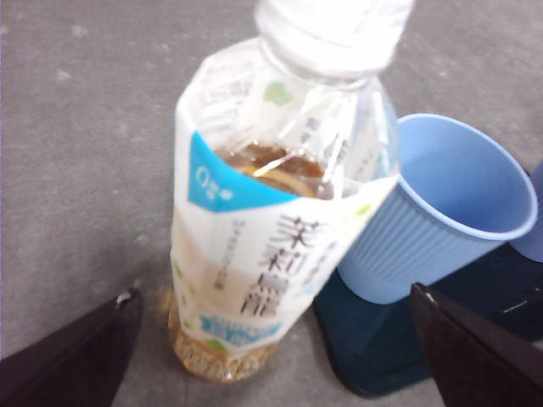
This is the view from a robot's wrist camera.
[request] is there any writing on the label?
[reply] yes, there is
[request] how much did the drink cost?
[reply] the photo doesn't show what it cost, so i can't tell.
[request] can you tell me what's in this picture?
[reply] a bottle with a mostly white label and a white cap stands on a dark grey surface, next to a light blue cup on a dark tray-like thing, with dark gripper fingers at the bottom edge.
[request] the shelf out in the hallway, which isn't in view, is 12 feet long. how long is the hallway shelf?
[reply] it's 12 feet long, going by what you told me.
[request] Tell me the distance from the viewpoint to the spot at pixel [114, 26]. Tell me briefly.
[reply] Roughly 39.8 cm.
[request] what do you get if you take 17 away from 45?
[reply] 28
